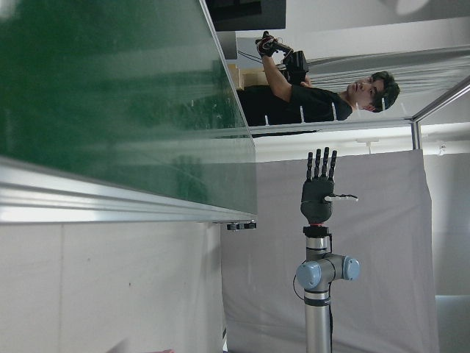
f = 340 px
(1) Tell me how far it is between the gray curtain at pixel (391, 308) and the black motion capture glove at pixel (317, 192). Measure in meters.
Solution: 0.707
